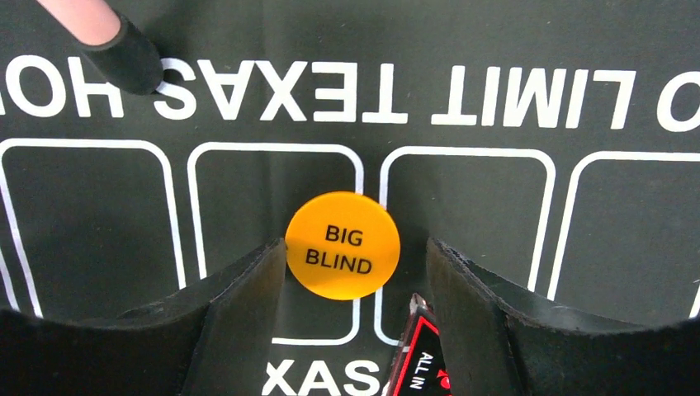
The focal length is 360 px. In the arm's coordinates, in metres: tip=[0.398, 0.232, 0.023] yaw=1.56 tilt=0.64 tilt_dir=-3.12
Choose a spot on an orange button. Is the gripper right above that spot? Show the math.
Orange button: at (343, 245)
Going straight down, the gripper lands at: (352, 265)
Offset right in the picture ≈ -0.003 m
Offset up in the picture ≈ 0.008 m
Picture right, in the arm's axes = (cos(yaw), sin(yaw)) = (cos(1.56), sin(1.56)) = (0.011, 1.000)
Picture up, in the arm's axes = (-sin(yaw), cos(yaw)) = (-1.000, 0.011)
Move = offset right × picture right + offset up × picture up = -0.003 × (0.011, 1.000) + 0.008 × (-1.000, 0.011) = (-0.008, -0.003) m
Target = tip + move = (0.398, 0.232) + (-0.008, -0.003) = (0.390, 0.229) m
Length of the move = √((-0.008)² + (-0.003)²) = 0.009 m
Lined up (within 0.02 m)? 0.009 < 0.02, so yes
